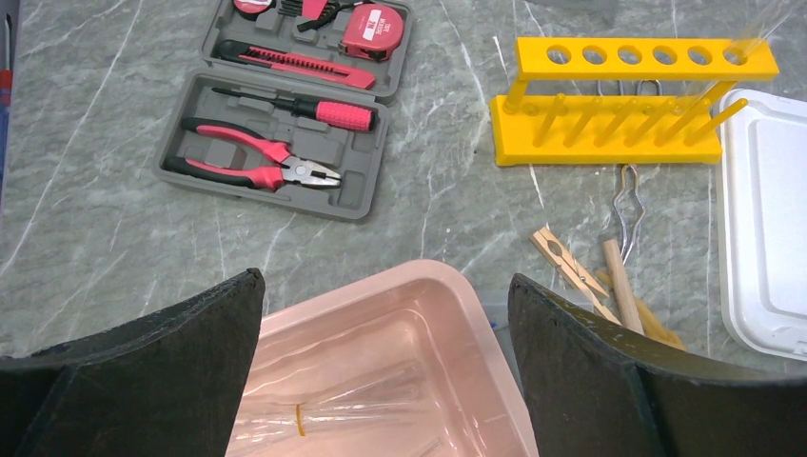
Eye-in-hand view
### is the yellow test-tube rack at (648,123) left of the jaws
No

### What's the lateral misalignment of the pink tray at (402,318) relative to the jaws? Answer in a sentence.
The lateral offset of the pink tray from the gripper fingertips is 0.5cm right.

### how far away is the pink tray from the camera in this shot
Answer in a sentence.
In camera coordinates, the pink tray has a depth of 35.2cm.

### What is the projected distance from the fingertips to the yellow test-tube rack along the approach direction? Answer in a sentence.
The along-axis distance from the fingertips to the yellow test-tube rack works out to 25.5cm.

